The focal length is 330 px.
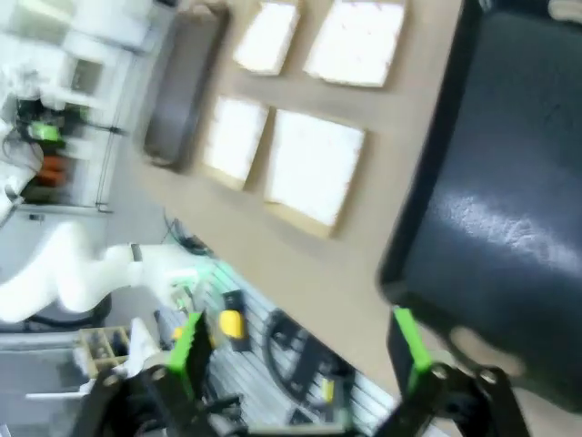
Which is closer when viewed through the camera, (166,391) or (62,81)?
(166,391)

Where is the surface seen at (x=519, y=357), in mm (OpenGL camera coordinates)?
(226, -130, -254)

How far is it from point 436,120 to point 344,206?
6.32 inches

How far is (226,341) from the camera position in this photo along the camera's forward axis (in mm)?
802

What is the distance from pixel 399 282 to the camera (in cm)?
34.9

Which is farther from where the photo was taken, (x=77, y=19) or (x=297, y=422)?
(x=77, y=19)

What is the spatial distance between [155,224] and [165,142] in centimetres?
210.6

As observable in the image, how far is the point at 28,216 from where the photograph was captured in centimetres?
299.1

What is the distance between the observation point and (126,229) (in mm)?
3171

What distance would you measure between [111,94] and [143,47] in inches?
26.73

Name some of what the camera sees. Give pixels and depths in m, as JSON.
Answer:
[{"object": "boxes", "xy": [314, 167], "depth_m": 0.444}]

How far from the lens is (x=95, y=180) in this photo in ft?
11.542

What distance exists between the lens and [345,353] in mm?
406

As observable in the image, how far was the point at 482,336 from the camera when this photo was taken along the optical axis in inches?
11.21

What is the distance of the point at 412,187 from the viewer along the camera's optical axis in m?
0.327

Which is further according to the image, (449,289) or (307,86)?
(307,86)

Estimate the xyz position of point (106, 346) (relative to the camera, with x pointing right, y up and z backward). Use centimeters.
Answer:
(-192.5, -125.6, -291.0)

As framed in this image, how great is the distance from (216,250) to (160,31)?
3890 mm
